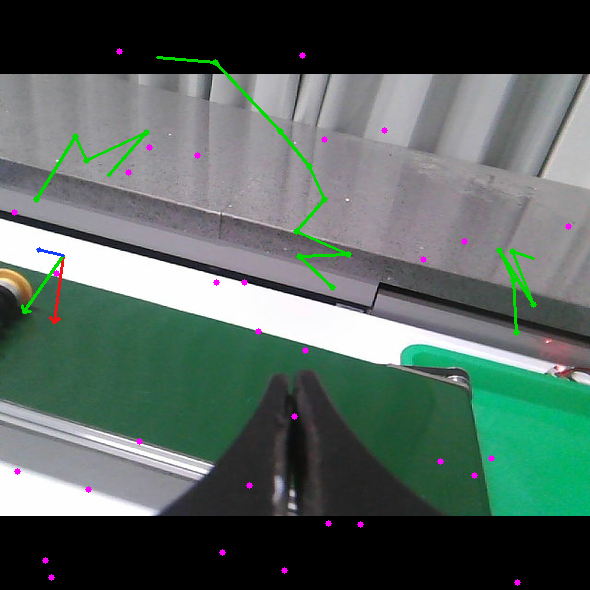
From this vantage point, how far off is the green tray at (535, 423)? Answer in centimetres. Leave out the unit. 48.7
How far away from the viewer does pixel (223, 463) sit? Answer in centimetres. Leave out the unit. 7.4
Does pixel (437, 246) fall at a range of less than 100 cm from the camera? yes
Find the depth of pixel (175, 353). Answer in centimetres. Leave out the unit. 39.0
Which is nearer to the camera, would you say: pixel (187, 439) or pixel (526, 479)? pixel (187, 439)
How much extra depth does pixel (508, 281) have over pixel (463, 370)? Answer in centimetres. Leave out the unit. 12.3
